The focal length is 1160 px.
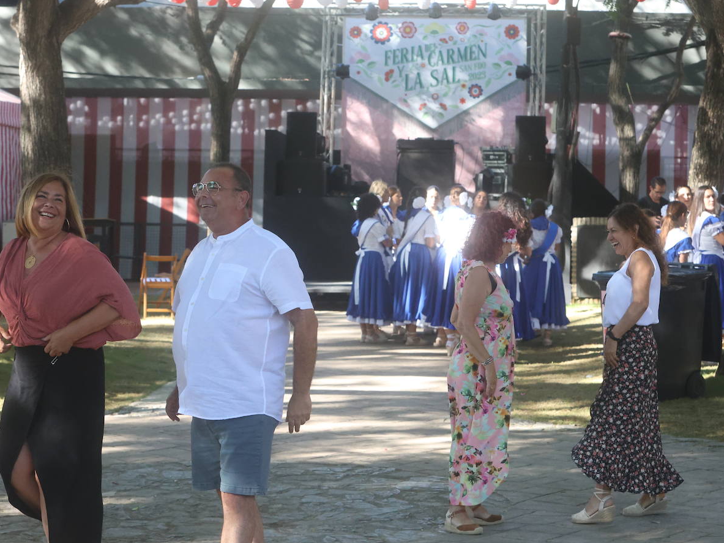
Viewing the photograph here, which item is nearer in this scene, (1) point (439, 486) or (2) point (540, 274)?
(1) point (439, 486)

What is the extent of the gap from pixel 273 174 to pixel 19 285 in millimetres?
15291

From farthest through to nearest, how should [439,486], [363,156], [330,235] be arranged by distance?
[363,156] → [330,235] → [439,486]

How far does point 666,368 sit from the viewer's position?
955cm

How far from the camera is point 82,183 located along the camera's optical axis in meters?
25.8

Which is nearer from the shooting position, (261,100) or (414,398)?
(414,398)

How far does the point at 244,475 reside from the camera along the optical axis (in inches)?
164

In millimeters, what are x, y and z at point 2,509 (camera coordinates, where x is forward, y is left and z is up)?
(5945, 1847, -1219)

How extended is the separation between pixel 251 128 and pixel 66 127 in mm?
15084

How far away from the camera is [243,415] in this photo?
13.7 ft

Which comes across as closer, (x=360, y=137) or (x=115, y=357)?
(x=115, y=357)

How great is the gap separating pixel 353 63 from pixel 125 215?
662 cm

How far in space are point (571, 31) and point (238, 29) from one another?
999 cm

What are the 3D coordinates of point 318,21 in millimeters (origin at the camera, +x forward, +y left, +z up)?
(25045, 938, 5401)

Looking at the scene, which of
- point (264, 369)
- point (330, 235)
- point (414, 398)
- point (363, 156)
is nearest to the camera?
point (264, 369)

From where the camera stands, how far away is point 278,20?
25.1m

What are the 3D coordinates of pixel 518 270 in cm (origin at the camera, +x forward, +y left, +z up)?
(1339, -180, 1)

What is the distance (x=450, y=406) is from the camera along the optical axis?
588 cm

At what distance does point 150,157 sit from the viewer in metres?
25.8

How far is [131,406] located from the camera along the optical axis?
30.8ft

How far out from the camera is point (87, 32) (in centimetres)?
2503

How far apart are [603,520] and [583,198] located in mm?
17316

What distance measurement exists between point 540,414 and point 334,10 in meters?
14.9
